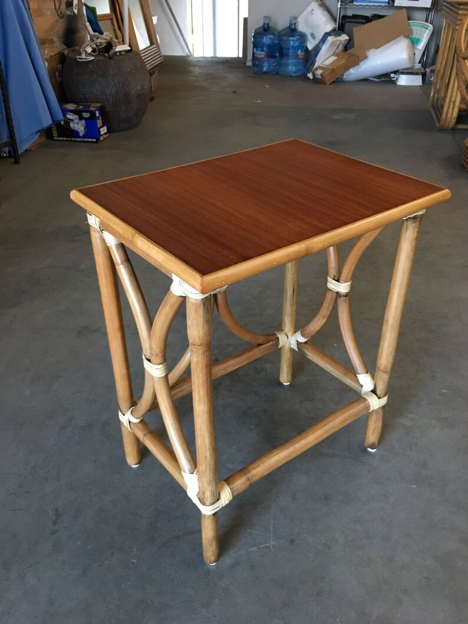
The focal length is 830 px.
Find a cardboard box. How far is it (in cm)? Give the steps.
Position in the image: (81, 124)
Opposite edges: (50, 128), (103, 122)
Size in the image = sqrt((103 - 50)^2 + (128 - 122)^2) = 53 px
Real size ≈ 29.3 cm
Distance = focal length * real size / size in the image = 830 * 29.3 / 53 = 458.8 cm
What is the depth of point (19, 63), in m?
4.188
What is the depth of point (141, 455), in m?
2.458
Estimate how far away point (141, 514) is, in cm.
232.3
